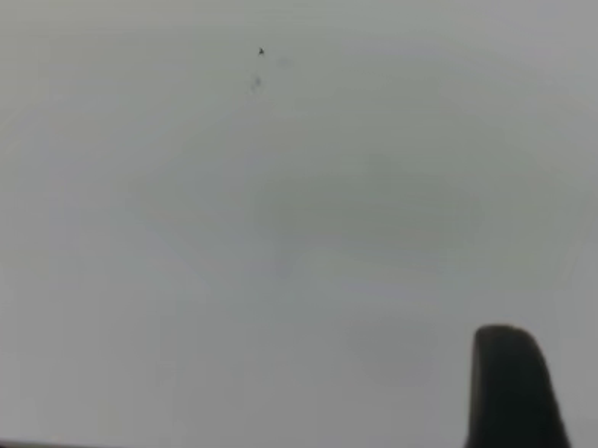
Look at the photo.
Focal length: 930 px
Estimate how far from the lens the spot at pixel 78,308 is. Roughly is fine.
Roughly 50 centimeters.
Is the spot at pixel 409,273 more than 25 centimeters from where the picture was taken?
yes
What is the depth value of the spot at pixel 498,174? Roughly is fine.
Roughly 52 centimeters.
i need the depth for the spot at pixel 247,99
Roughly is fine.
Somewhere near 55 centimeters.
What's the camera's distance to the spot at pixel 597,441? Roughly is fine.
Approximately 46 centimeters.
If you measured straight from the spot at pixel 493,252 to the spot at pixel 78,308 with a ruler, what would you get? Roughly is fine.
They're about 22 centimeters apart.
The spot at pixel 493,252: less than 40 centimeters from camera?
no
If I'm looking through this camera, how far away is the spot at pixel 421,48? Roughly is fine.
It's 55 centimeters away.
